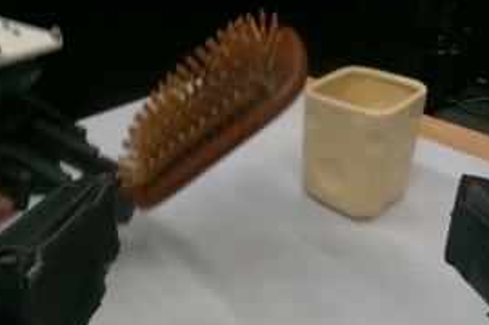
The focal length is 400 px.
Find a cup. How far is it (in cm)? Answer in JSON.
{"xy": [362, 113], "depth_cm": 29.6}
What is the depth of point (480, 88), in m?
1.997
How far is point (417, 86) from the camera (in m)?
0.331
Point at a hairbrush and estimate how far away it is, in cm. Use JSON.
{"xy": [235, 84], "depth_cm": 19.6}
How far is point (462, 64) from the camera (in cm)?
175.8
